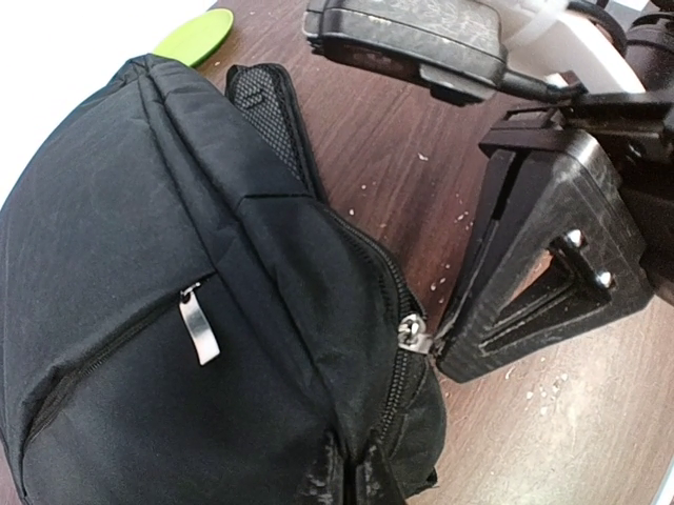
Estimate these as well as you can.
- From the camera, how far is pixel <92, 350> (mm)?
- The range from the camera to pixel <92, 350> is 143 mm.
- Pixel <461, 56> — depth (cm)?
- Pixel <461, 56> appears at a camera distance of 7.0 cm.
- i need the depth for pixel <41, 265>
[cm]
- Looking through the camera, pixel <41, 265> is about 16.4 cm away.
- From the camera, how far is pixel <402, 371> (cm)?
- The distance between the lens and pixel <402, 371> is 11.1 cm.
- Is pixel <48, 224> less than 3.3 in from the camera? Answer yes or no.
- no
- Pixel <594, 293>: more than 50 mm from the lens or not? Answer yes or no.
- yes
